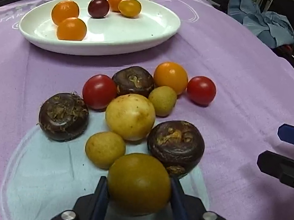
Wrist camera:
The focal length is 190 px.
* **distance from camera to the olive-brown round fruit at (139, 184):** 10 cm.
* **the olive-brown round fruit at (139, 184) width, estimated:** 4 cm.
